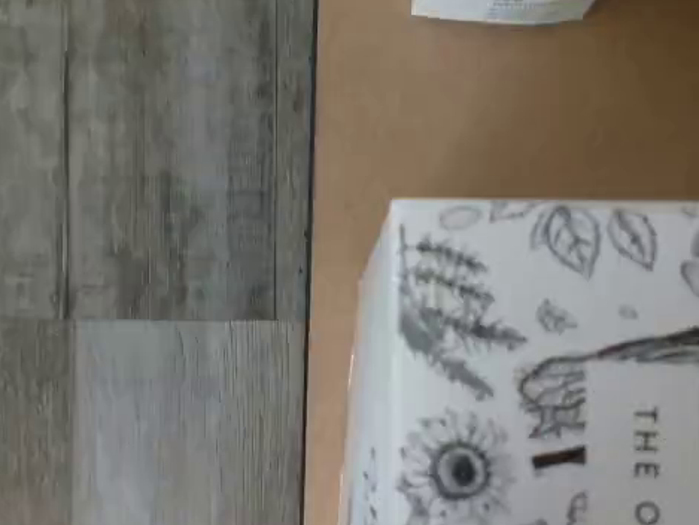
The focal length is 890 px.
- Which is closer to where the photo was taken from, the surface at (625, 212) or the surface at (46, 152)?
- the surface at (625, 212)
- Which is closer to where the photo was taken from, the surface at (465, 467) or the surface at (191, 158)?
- the surface at (465, 467)
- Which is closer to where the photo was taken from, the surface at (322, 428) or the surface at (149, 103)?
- the surface at (322, 428)
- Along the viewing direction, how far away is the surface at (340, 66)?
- around 305 mm
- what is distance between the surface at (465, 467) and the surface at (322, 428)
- around 181 mm
